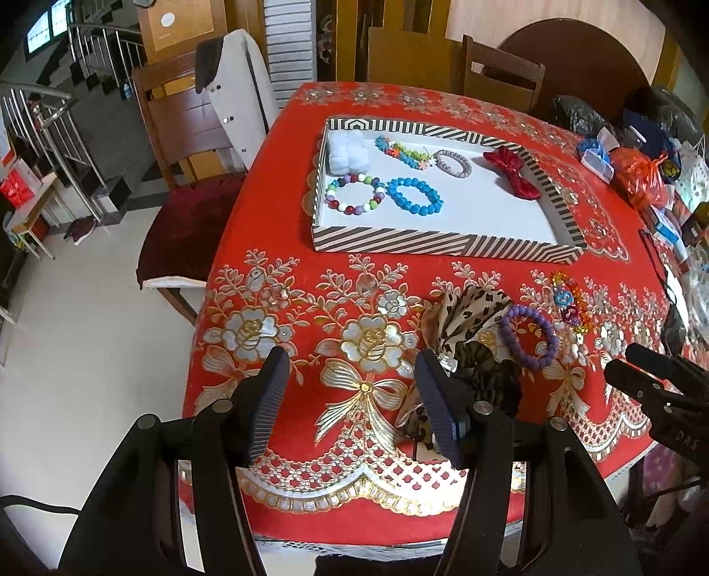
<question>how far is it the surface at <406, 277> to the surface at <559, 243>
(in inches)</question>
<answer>9.3 inches.</answer>
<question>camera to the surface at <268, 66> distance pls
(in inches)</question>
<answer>31.6 inches.</answer>
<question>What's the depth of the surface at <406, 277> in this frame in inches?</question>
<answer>9.9 inches.</answer>
